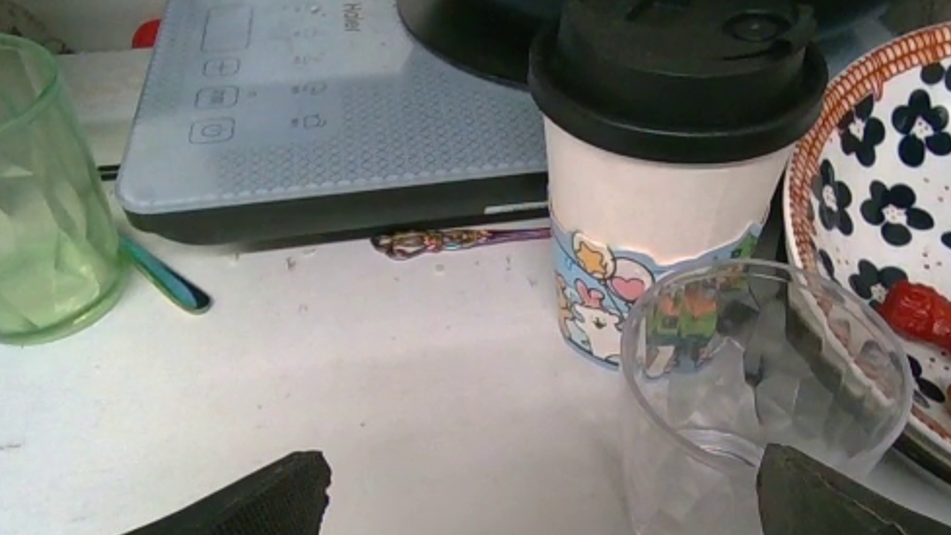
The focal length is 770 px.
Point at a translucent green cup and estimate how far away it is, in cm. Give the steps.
Pixel: (16, 236)
Edge pixels: (21, 39), (21, 343)
Size in pixels = 343 - 39 = 304 px
Actual size ~ 11.0 cm
Distance from the camera = focal length * actual size / size in pixels = 770 * 11.0 / 304 = 27.9 cm
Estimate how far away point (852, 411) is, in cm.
21.9
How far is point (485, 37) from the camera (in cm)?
33.5
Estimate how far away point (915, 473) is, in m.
0.258
